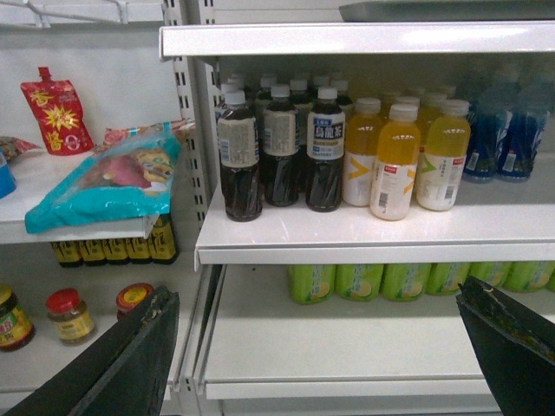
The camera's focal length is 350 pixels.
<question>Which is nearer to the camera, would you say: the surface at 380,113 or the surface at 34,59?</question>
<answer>The surface at 380,113</answer>
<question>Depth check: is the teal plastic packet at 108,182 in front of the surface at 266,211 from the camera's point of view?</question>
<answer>Yes</answer>
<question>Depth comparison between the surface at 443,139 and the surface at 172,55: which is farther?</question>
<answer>The surface at 443,139</answer>
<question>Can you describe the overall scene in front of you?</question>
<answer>You are facing white store-style shelves stocked with packaged food and drinks. Bottles of dark, orange and blue appearance stand on the main shelf, with a row of green containers below, while bags, jars and yellow-and-black items sit on the shelves to the left. Two dark gripper fingers reach in from the bottom corners.</answer>
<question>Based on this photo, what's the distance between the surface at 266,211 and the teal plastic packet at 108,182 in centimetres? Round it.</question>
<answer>26 centimeters</answer>
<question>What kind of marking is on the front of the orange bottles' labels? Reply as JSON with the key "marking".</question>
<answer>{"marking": "a large V shape"}</answer>
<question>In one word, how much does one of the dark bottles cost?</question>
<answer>Unknown</answer>
